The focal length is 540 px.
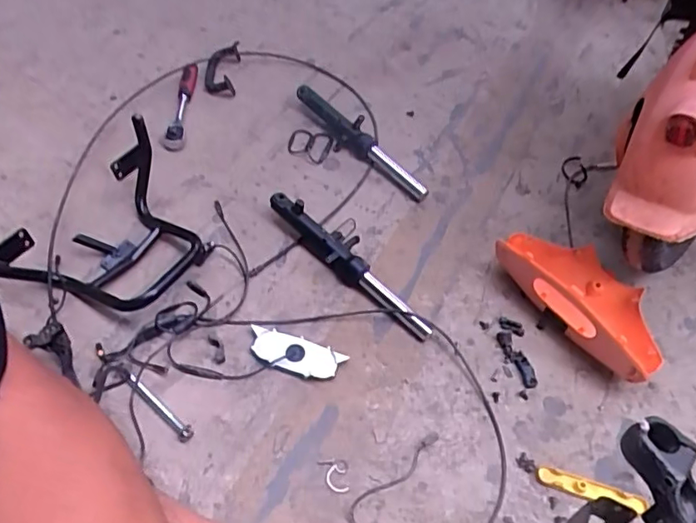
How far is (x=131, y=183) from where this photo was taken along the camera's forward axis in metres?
0.97

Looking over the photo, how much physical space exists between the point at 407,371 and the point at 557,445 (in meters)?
0.24

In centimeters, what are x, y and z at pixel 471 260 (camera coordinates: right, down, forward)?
(23.6, -0.2, 103.8)

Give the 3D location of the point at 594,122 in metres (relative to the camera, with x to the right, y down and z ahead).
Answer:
(0.667, -0.376, 1.476)

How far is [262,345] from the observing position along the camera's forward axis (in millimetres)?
844

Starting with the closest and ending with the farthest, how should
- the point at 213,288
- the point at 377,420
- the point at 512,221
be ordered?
1. the point at 377,420
2. the point at 213,288
3. the point at 512,221

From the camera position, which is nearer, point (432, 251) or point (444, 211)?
point (432, 251)

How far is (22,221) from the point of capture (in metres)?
0.91

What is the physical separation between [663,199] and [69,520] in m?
0.81

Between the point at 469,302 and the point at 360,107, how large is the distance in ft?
1.91

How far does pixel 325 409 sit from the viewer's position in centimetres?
80.7

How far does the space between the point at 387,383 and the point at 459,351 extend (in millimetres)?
141

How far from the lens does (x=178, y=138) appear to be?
1081 millimetres

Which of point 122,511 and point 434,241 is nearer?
point 122,511

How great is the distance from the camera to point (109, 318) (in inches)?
33.25

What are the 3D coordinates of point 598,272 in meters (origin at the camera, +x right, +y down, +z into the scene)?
(0.462, 0.021, 1.005)

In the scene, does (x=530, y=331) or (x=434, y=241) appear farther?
(x=434, y=241)

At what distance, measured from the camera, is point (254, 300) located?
0.91 meters

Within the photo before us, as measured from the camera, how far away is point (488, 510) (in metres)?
0.74

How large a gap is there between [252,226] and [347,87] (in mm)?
626

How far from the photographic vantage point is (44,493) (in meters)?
0.24

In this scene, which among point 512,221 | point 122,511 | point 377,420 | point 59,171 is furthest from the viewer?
point 512,221

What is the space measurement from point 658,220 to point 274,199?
2.074ft
